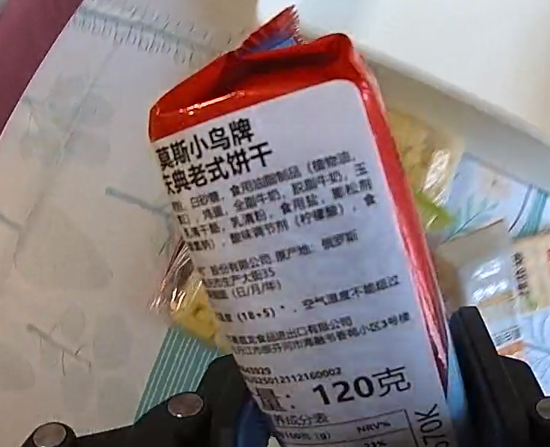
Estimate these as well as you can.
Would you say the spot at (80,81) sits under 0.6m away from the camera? Yes.
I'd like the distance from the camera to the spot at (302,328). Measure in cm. About 7.5cm.
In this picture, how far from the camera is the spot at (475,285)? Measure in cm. About 27.7cm.
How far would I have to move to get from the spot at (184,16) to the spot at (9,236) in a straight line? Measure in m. About 0.208m.
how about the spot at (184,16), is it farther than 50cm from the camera No.
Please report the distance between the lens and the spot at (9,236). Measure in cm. About 29.9cm.
